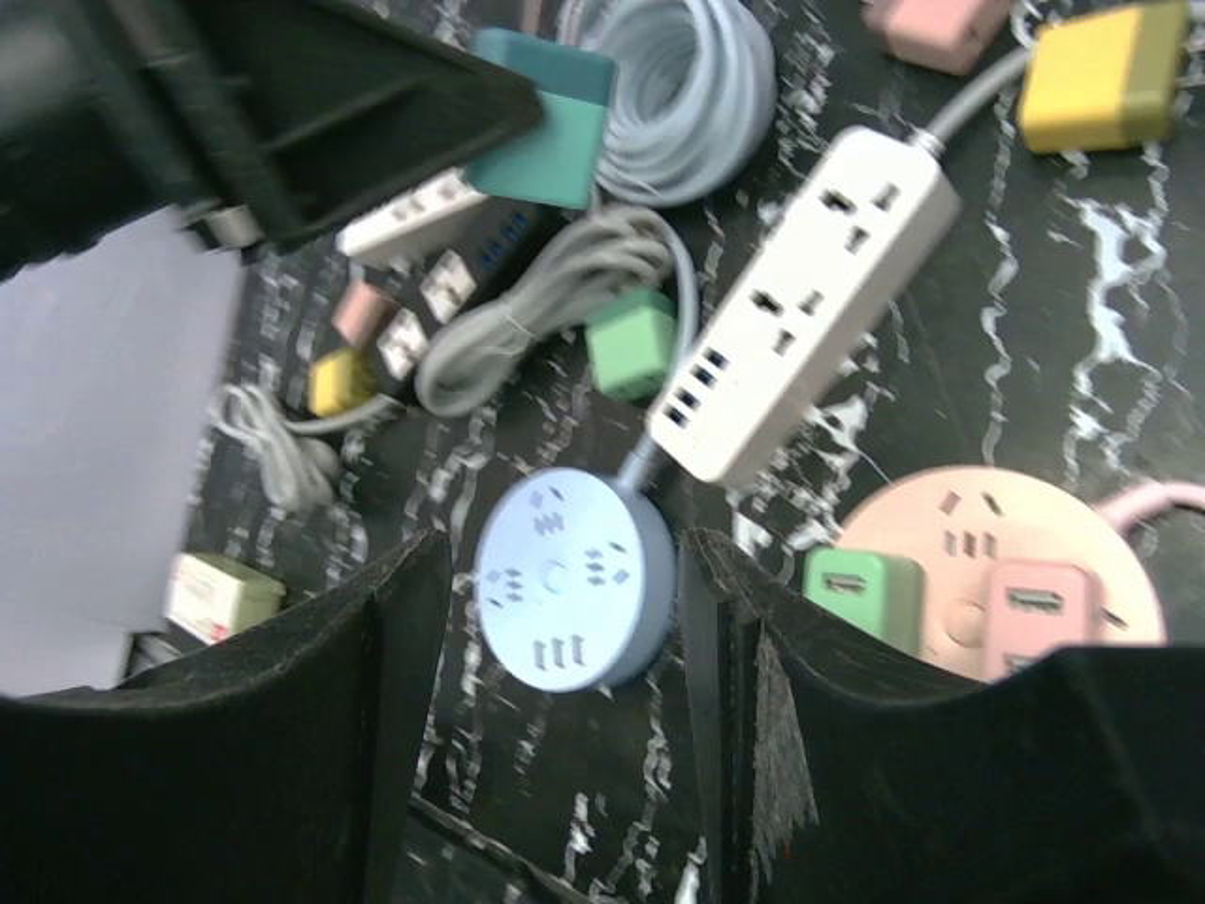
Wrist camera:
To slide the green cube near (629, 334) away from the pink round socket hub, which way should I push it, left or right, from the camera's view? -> Left
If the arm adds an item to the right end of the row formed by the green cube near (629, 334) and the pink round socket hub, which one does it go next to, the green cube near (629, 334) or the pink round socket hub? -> The pink round socket hub
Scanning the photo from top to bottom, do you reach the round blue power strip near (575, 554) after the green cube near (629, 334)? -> Yes
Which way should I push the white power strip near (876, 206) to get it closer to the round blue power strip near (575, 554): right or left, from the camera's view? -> Left
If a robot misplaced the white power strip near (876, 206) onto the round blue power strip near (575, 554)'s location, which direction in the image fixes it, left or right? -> Right
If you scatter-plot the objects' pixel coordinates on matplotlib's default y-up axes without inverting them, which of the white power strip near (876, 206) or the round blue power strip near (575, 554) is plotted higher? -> The round blue power strip
